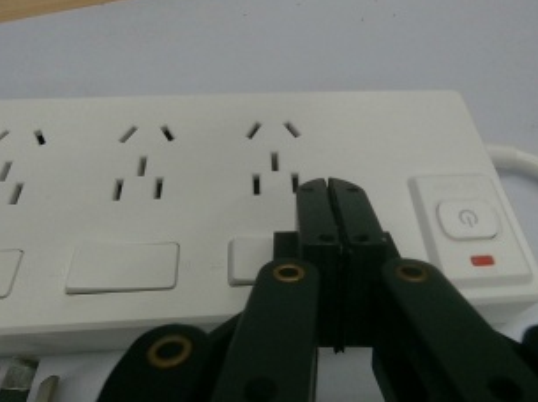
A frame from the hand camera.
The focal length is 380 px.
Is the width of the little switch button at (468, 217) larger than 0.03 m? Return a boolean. false
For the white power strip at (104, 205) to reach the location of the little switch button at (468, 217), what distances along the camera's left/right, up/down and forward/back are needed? 0.112 m right, 0.004 m down, 0.000 m back
